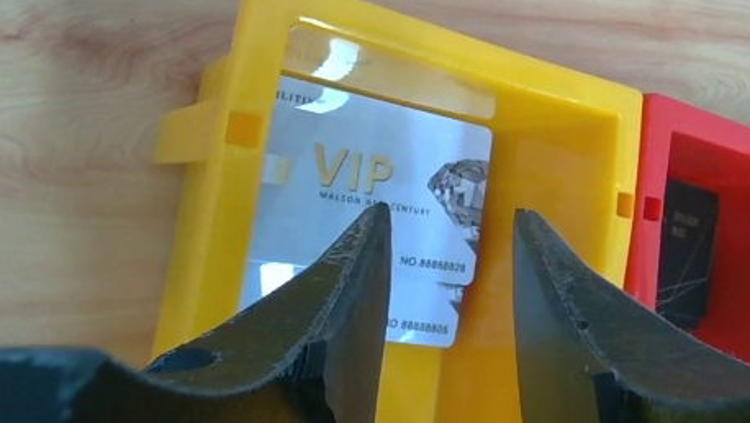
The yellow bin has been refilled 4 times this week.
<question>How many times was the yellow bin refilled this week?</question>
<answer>The yellow bin was refilled 4 times this week.</answer>
<question>how far ahead along the gripper direction is the black card @ (685,233)
(Unit: cm) No need to be exact.</question>
<answer>7 centimeters</answer>
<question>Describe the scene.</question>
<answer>A yellow plastic bin sits on a wood-grain surface with shiny silver VIP cards inside, the top one showing a diamond picture. To its right is a red bin with a dark card in it. Two dark gripper fingers reach in from the bottom of the view.</answer>
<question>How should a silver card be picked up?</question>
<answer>Gently by its edges, without bending it.</answer>
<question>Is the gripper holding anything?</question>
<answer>No, its jaws are open with nothing gripped between them.</answer>
<question>How far must I push the gripper forward so the fingertips line up with the yellow bin @ (555,135) (cm)? No need to be exact.</question>
<answer>6 centimeters</answer>
